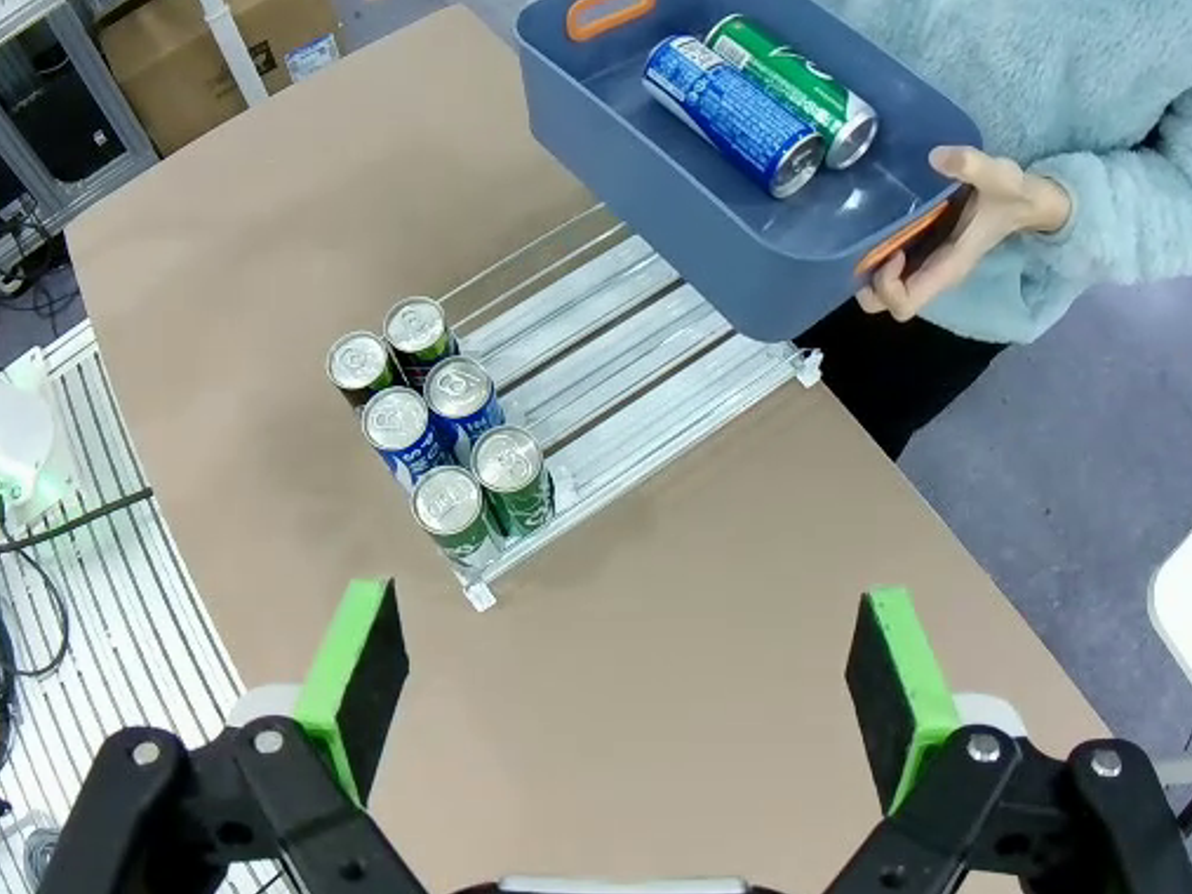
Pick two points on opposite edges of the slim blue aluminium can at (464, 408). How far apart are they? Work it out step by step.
Real span ≈ 4.6 cm
Edge pixels: (439, 419), (495, 396)
Span in the image = sqrt((495 - 439)^2 + (419 - 396)^2) = 61 px
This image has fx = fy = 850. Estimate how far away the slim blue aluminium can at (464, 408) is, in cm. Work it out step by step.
Distance = focal length * real span / span in the image = 850 * 4.6 / 61 = 64.1 cm
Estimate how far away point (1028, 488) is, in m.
1.681
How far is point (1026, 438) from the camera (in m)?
1.728
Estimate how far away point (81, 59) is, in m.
1.537
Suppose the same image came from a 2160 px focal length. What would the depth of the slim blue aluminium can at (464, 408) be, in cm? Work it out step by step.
Distance = focal length * real span / span in the image = 2160 * 4.6 / 61 = 162.9 cm
